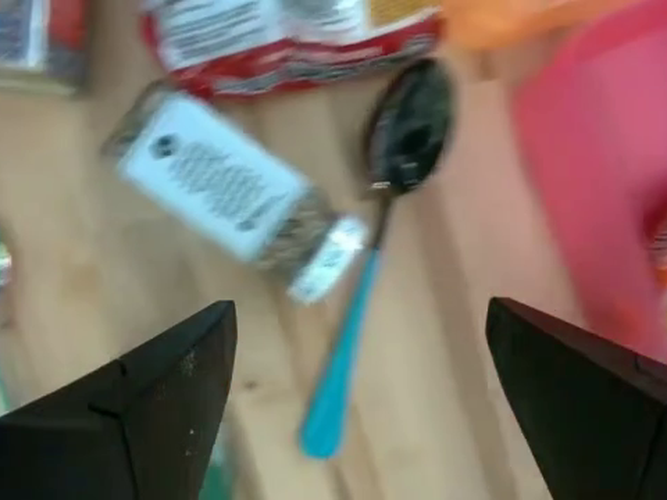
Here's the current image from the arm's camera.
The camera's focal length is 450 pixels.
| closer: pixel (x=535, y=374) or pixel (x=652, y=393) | Pixel (x=652, y=393) |
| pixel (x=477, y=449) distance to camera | 24.6 cm |
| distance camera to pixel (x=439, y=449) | 24.4 cm |
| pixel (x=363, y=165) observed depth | 23.1 cm |
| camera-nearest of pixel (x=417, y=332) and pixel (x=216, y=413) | Pixel (x=216, y=413) |
